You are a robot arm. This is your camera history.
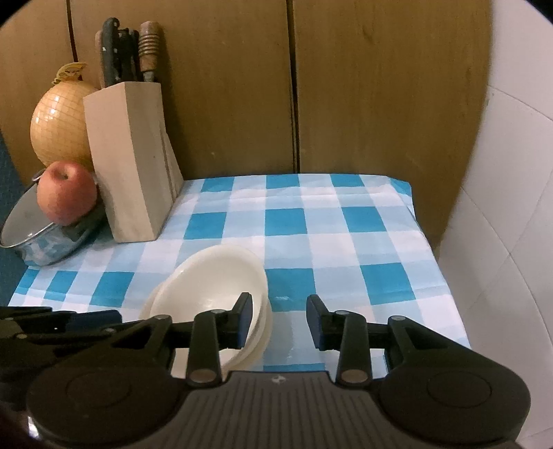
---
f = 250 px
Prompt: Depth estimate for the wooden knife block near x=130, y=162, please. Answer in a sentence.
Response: Seen from the camera, the wooden knife block near x=130, y=162 lies at a depth of 0.276 metres.

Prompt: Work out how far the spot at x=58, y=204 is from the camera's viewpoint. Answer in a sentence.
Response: The estimated depth of the spot at x=58, y=204 from the camera is 0.216 metres.

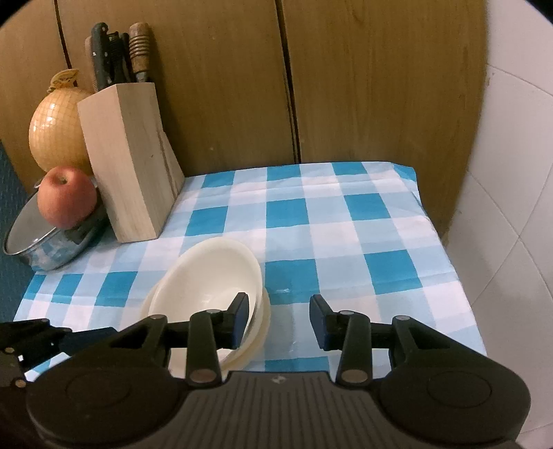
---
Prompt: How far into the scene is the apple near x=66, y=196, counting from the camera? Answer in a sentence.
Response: Looking through the camera, the apple near x=66, y=196 is about 0.225 metres away.

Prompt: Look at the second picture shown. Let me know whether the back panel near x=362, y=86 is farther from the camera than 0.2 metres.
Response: yes

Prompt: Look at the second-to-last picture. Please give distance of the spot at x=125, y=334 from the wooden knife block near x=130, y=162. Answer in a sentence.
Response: The Euclidean distance from the spot at x=125, y=334 to the wooden knife block near x=130, y=162 measures 0.275 metres.

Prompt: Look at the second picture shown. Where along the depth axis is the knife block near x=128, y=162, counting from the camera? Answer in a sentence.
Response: Seen from the camera, the knife block near x=128, y=162 lies at a depth of 0.276 metres.

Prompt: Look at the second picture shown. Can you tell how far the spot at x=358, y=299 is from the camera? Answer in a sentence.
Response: In camera coordinates, the spot at x=358, y=299 has a depth of 0.245 metres.

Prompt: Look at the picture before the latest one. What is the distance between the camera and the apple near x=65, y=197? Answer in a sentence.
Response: The depth of the apple near x=65, y=197 is 0.221 metres.

